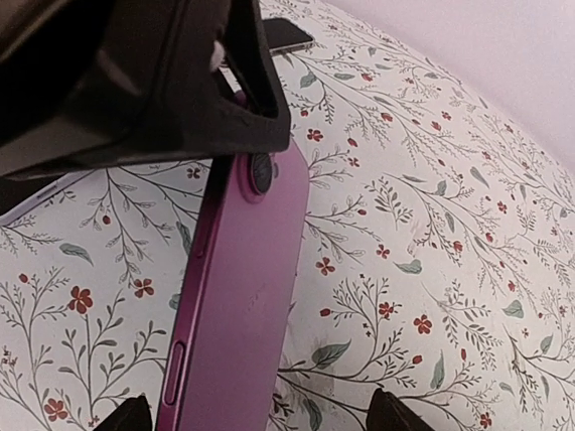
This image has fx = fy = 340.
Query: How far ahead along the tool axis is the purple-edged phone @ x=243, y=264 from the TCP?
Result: About 2.6 cm.
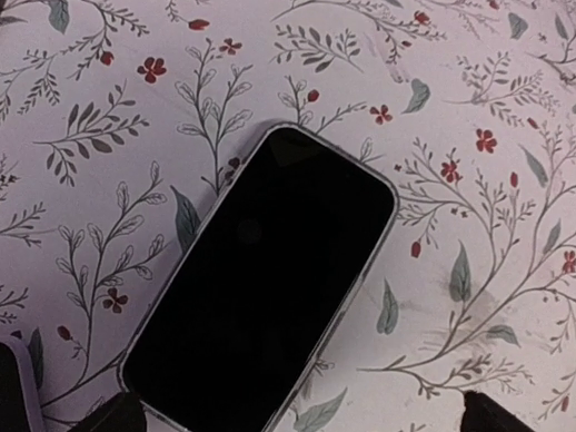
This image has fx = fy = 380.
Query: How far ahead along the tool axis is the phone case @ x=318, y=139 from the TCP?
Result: About 11.7 cm.
